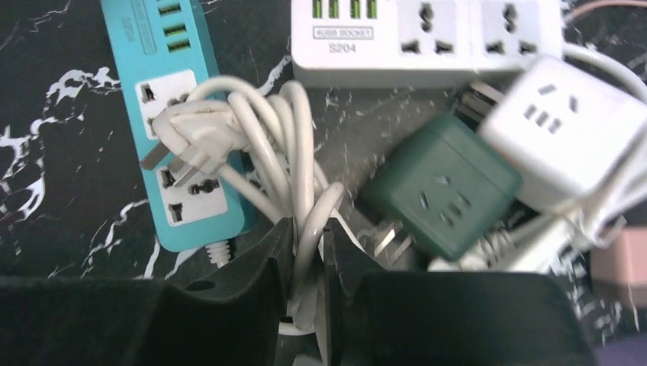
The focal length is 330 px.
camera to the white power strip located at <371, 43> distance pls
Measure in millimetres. It's roughly 188mm from the lens.
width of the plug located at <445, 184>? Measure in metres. Somewhere near 0.059m.
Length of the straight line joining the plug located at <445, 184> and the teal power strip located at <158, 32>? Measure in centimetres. About 17.6cm.
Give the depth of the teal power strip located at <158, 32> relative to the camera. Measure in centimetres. Estimated at 18.4cm.
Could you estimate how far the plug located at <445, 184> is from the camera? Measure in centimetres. Looks like 15.8cm.
